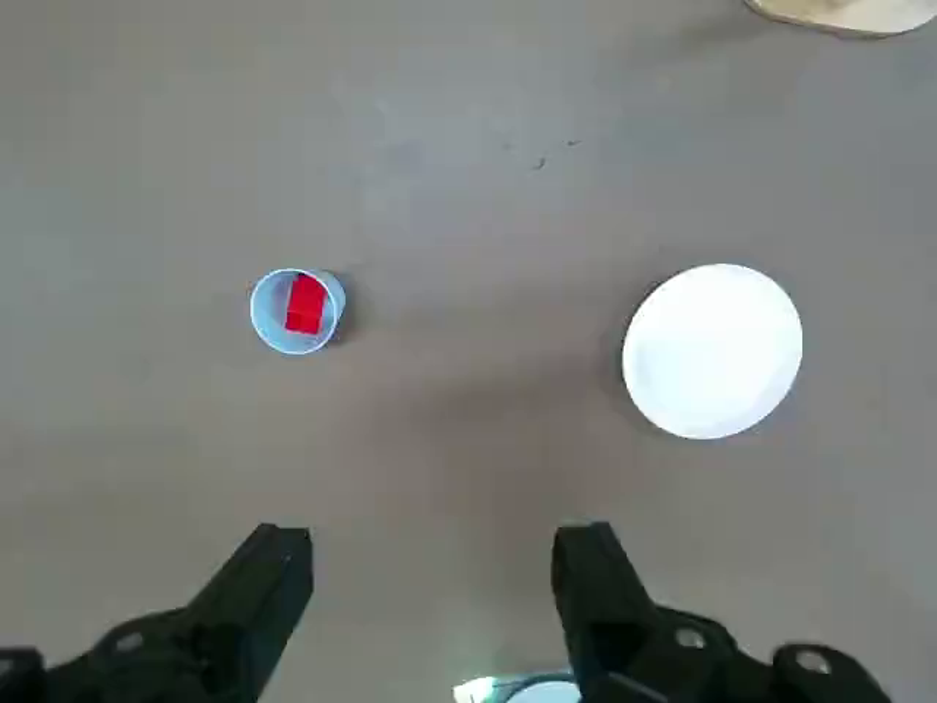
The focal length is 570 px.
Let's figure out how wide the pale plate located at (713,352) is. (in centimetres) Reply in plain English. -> The real width of the pale plate located at (713,352) is roughly 18.4 centimetres.
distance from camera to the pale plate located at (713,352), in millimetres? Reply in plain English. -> The distance between the lens and the pale plate located at (713,352) is 585 millimetres.
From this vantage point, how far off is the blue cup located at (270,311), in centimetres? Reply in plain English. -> The camera sees the blue cup located at (270,311) at a depth of 52.4 centimetres.
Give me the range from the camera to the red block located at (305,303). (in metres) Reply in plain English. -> Relative to the camera, the red block located at (305,303) sits at a depth of 0.534 metres.
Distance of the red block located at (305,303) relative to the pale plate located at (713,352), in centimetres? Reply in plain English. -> The distance of the pale plate located at (713,352) from the red block located at (305,303) is about 41.3 centimetres.
